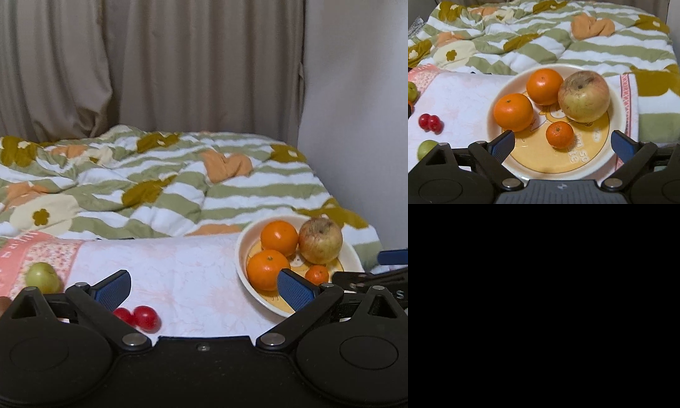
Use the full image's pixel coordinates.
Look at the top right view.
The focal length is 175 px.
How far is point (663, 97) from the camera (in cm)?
37.4
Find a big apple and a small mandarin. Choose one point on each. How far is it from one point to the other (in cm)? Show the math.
Big apple: pixel (583, 97), depth ≈ 20.8 cm
Small mandarin: pixel (559, 134), depth ≈ 20.9 cm
Gap across the image ≈ 5.4 cm
Depth gap = 20.9 − 20.8 = 0.1 cm
Straight-line distance = √(gap across the image² + depth gap²) = √(5.4² + 0.1²) = 5.4 cm
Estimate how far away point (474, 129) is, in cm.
25.9
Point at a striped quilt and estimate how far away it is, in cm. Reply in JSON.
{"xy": [550, 41], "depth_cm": 68.5}
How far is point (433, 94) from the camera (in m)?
0.327
